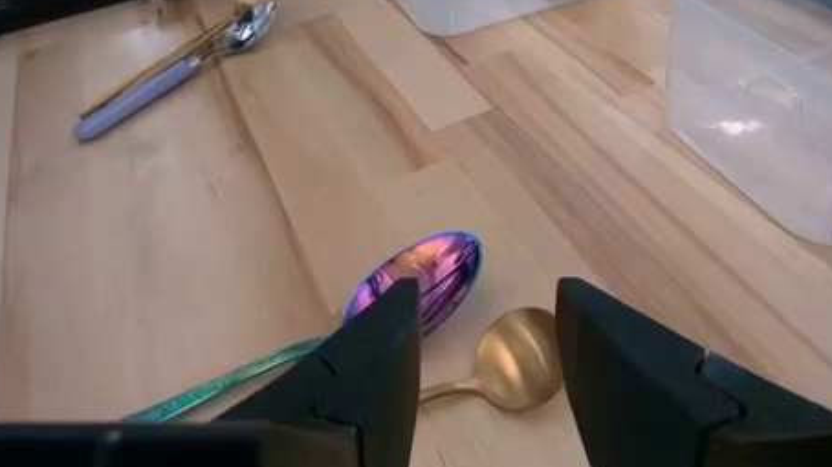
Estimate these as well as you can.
<question>For someone facing the camera, would it be right to tell them the purple spoon at (438,260) is on their right compared to the teal handle at (182,403)?
A) yes B) no</question>
<answer>B</answer>
<question>If a tool sweeps the teal handle at (182,403) leftward in the camera image, does the teal handle at (182,403) get closer to the purple spoon at (438,260)?
A) yes B) no</question>
<answer>B</answer>
